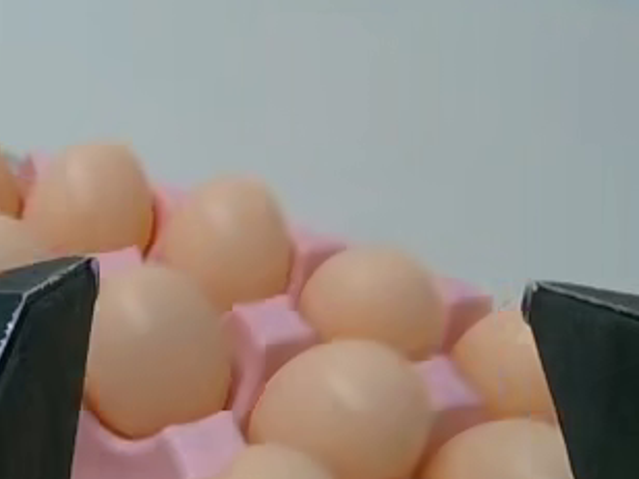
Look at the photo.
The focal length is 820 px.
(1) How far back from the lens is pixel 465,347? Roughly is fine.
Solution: 9 inches
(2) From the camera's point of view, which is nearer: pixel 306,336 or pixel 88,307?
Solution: pixel 88,307
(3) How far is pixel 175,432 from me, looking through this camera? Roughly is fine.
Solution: 7 inches
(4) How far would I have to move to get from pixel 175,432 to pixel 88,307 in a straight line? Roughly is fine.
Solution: 4 inches
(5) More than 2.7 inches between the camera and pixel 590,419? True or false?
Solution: true
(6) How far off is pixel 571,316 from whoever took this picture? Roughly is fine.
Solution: 4 inches
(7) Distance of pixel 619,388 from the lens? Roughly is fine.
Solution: 3 inches
